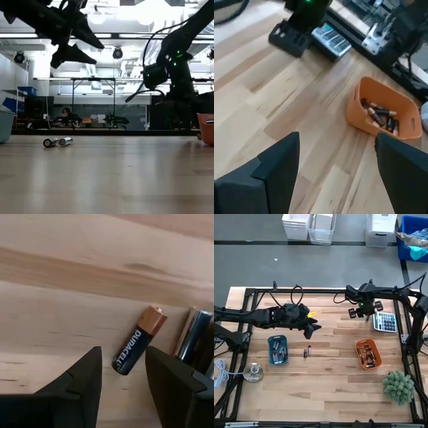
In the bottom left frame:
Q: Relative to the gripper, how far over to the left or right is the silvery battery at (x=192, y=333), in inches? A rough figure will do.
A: Should be 2 in right.
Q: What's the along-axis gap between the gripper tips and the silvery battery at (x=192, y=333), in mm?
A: 27 mm or so.
